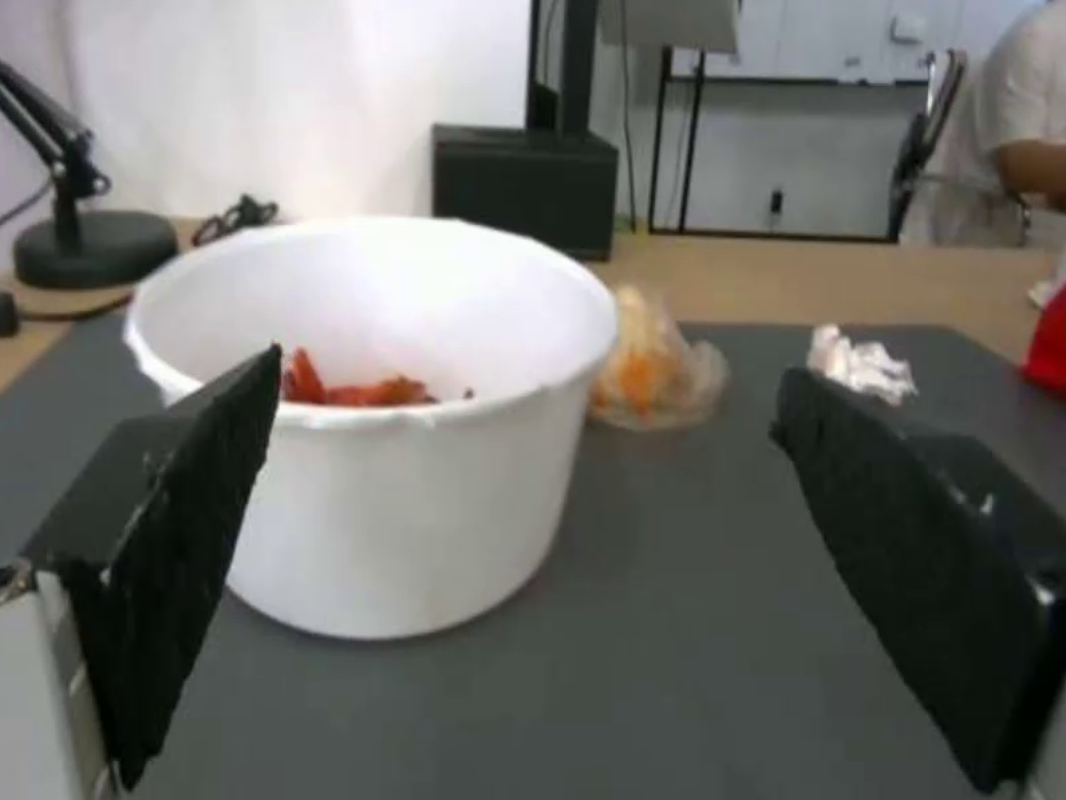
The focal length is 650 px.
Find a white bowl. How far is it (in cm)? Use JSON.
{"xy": [395, 521], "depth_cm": 24.6}
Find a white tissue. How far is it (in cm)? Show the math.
Pixel: (864, 367)
Endpoints: (812, 346), (913, 385)
Size in the image = √((913 - 812)² + (385 - 346)²) = 108 px
Physical size ≈ 7.7 cm
Distance from the camera = focal length · physical size / size in the image = 650 · 7.7 / 108 = 46.3 cm
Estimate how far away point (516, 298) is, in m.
0.385
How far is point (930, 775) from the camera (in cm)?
23.9
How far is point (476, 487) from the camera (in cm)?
25.1
